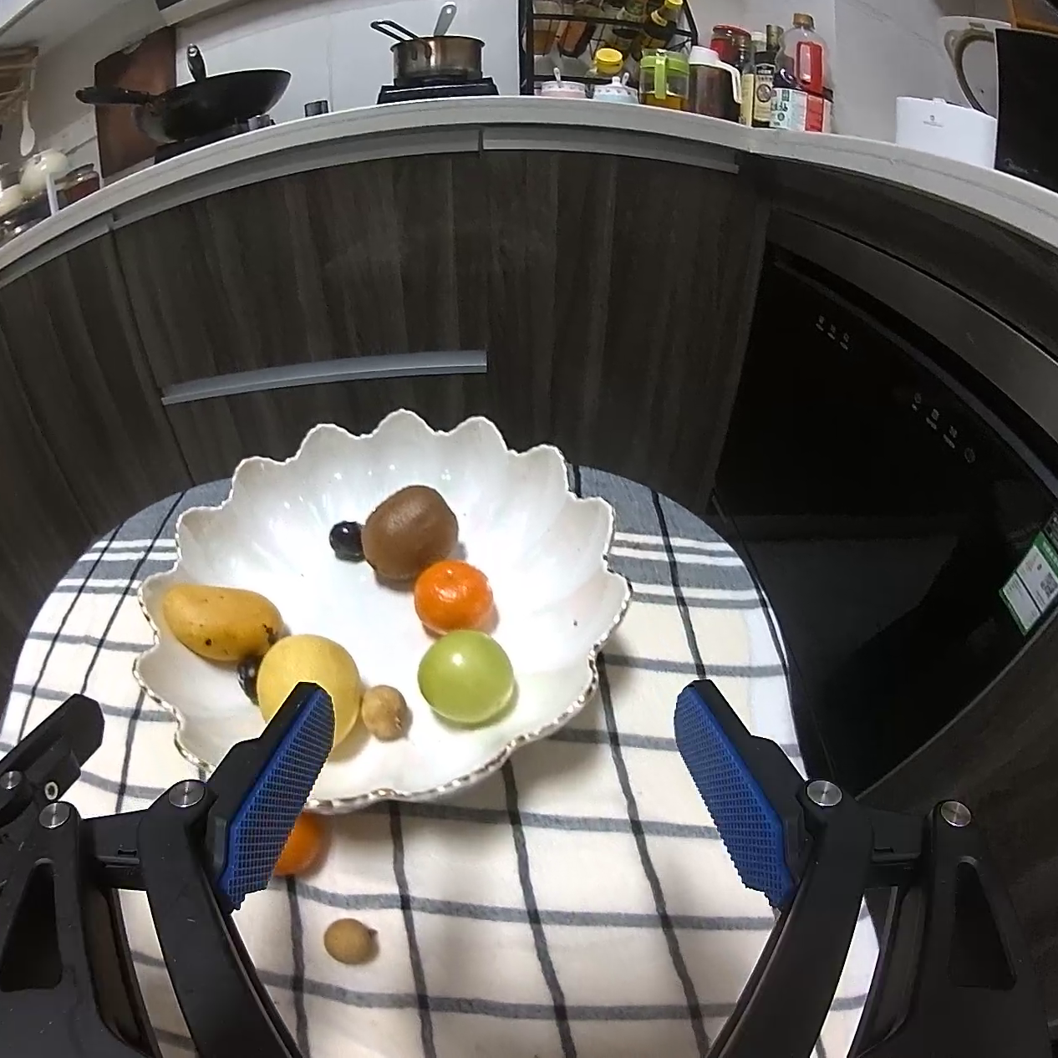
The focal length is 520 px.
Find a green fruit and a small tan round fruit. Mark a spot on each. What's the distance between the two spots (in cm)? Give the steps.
Green fruit: at (465, 674), depth ~ 24.4 cm
Small tan round fruit: at (349, 938), depth ~ 17.4 cm
Gap across the image ~ 12.4 cm
Depth gap = 24.4 - 17.4 = 7.0 cm
Distance = sqrt(gap across the image**2 + depth gap**2) = sqrt(12.4**2 + 7.0**2) = 14.2 cm
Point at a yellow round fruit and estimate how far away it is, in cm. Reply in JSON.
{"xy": [293, 659], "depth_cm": 23.8}
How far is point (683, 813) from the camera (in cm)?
23.2
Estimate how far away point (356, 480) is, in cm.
37.7
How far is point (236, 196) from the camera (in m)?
0.537
